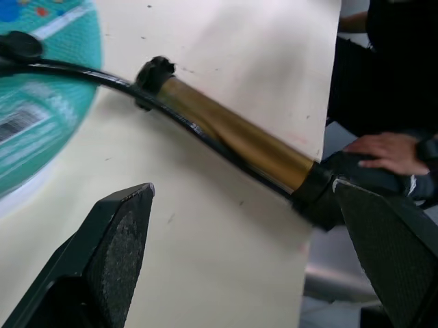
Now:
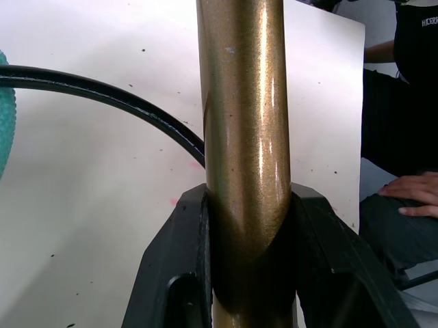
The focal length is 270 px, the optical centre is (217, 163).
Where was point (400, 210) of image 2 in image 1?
[359, 163]
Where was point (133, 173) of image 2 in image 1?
hidden
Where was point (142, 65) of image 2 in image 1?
[151, 21]
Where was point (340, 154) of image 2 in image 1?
[312, 102]
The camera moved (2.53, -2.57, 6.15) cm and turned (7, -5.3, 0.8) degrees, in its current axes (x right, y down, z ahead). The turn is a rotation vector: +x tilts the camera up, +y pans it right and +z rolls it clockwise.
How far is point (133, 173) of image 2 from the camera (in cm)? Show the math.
In image 1: hidden, so can't triangulate
Depth by eye ≈ 17.8 cm
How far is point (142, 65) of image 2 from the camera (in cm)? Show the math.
In image 1: (151, 21)
Lens distortion: small
With the camera's turn undone = (151, 21) rotated by (-7, 5.3, -0.8) degrees = (178, 64)
Shift in x = 178 - 142 = 36 px
Pixels from centre = 178 - 217 = -39 px
Depth = (focal length × move right - pixels from centre × move ahead) / shift = (270 × 2.53 - (-39) × 6.15) / 36 = (683.1 - (-239.85)) / 36 = 922.95 / 36 = 25.6 cm
